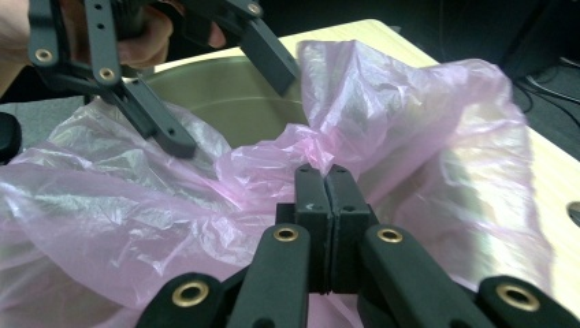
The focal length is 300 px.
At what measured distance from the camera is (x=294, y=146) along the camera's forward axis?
0.13 meters

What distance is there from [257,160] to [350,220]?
6.6 centimetres

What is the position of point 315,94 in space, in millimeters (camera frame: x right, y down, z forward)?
(12, -33, 141)

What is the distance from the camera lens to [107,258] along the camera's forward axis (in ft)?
0.31

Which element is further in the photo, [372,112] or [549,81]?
[549,81]

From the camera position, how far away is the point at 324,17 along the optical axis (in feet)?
3.72

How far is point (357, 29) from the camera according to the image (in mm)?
644

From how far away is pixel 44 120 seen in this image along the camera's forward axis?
1.22 m

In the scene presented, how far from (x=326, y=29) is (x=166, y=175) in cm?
59.5

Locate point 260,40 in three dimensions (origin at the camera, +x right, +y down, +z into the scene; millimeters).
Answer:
(-16, -70, 167)

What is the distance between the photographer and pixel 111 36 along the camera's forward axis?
0.13 metres

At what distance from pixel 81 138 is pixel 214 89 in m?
0.10

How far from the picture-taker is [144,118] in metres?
0.13

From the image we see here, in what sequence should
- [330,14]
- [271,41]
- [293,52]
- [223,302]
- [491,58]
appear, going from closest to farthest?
[223,302] < [271,41] < [293,52] < [330,14] < [491,58]

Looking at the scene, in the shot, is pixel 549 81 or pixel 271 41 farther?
pixel 549 81

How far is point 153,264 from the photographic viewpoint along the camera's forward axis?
97 mm
